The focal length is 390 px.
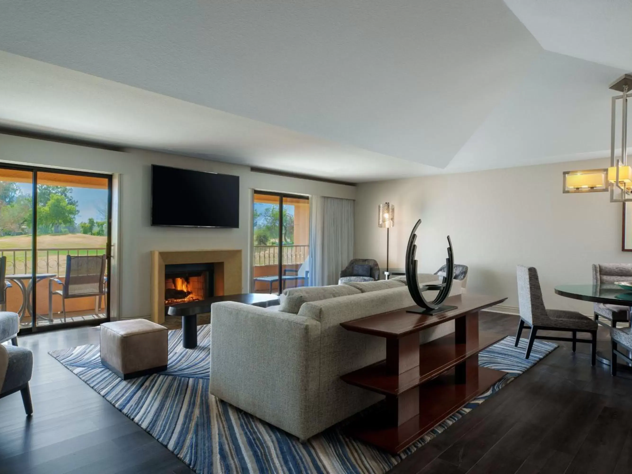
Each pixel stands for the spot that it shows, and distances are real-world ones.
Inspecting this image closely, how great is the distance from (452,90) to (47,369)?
453cm

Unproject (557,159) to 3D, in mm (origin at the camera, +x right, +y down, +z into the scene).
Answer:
(3527, -1134, 5865)

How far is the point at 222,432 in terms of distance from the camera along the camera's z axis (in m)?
2.38

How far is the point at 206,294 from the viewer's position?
6.31 metres

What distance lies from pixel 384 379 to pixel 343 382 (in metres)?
0.27

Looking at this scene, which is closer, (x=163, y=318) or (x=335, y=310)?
(x=335, y=310)

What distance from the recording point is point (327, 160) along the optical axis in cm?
601

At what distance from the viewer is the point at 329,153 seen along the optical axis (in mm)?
5534

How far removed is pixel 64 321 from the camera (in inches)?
195

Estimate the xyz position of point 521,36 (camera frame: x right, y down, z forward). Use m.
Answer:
(1.61, -1.57, 3.14)

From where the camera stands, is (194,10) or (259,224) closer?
(194,10)

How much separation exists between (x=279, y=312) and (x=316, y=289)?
1.02ft

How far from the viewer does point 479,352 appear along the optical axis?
3864 millimetres

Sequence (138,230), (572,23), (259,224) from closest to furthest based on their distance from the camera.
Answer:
(572,23), (138,230), (259,224)

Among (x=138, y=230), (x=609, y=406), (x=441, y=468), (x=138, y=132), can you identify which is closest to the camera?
(x=441, y=468)

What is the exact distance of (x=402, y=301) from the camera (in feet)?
9.73

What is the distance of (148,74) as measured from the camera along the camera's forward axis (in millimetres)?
2686

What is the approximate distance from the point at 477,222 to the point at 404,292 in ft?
14.7

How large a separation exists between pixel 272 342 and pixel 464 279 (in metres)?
4.85

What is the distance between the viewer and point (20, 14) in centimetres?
203

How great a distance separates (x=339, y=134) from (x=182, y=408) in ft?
9.67

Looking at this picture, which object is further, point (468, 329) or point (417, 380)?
point (468, 329)

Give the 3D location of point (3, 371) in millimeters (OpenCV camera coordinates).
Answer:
(-1901, 820, 2320)
